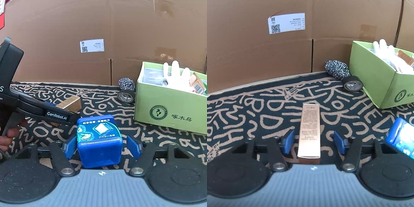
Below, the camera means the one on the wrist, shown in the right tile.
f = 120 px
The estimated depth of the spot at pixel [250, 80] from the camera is 27 cm.
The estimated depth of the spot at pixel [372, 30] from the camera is 27 cm.
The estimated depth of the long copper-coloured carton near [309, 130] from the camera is 14 cm.
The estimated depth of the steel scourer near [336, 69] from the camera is 27 cm.
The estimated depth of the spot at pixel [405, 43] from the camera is 33 cm.
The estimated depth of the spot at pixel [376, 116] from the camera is 20 cm.
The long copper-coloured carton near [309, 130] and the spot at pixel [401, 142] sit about 11 cm from each other.
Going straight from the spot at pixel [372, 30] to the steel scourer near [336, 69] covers 19 cm.
